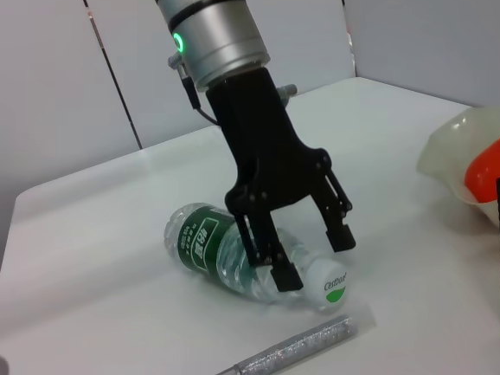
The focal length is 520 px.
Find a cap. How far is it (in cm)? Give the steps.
Position in the image: (325, 274)
Endpoints: (322, 306), (328, 259)
Size in the image = √((328 - 322)² + (306 - 259)²) = 47 px
Physical size ≈ 3.2 cm
Distance = focal length · physical size / size in the image = 520 · 3.2 / 47 = 35.4 cm
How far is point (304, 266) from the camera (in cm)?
37.3
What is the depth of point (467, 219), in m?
0.46
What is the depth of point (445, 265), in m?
0.41
